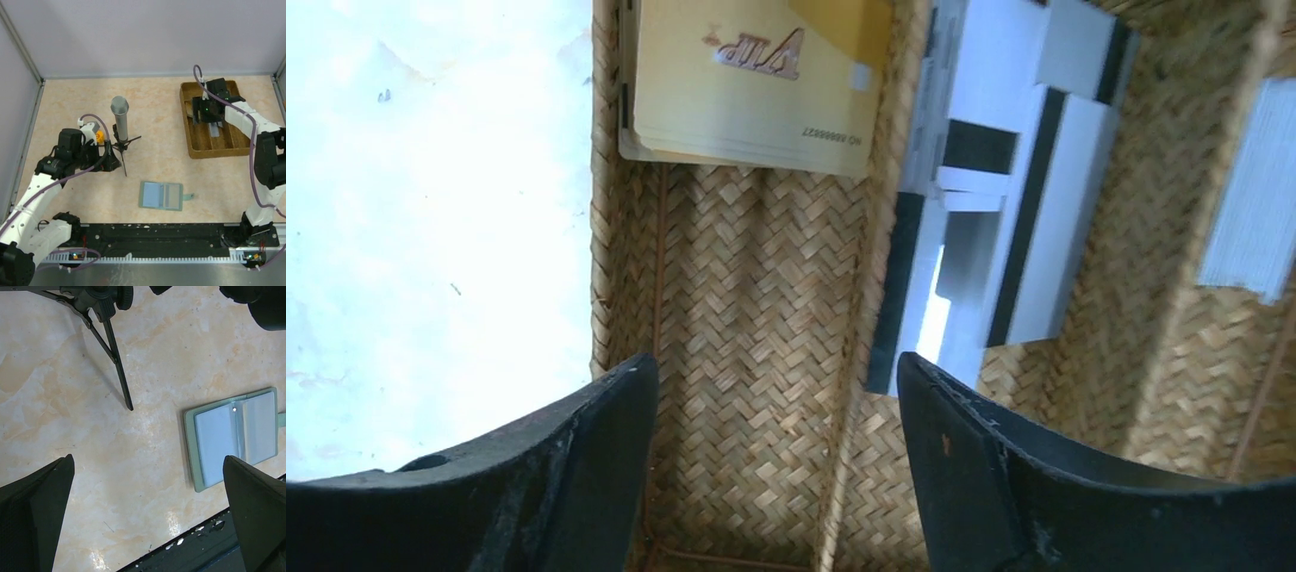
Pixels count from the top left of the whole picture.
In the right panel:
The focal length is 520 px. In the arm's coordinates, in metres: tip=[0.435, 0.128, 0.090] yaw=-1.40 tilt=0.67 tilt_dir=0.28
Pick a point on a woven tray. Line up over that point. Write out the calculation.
Woven tray: pixel (604, 238)
Spot straight below the gripper: (794, 306)
Gap right in the image ≈ -0.052 m
Gap up in the image ≈ 0.033 m
Image right, in the arm's axes = (cos(yaw), sin(yaw)) = (cos(-1.40), sin(-1.40)) = (0.170, -0.985)
Image up, in the arm's axes = (-sin(yaw), cos(yaw)) = (0.985, 0.170)
Move = gap right × image right + gap up × image up = -0.052 × (0.170, -0.985) + 0.033 × (0.985, 0.170) = (0.024, 0.057) m
Target = tip + move = (0.435, 0.128) + (0.024, 0.057) = (0.459, 0.185) m
Distance to move = √(0.024² + 0.057²) = 0.062 m
Already lined up (within 0.02 m)? 0.062 ≥ 0.02, so no
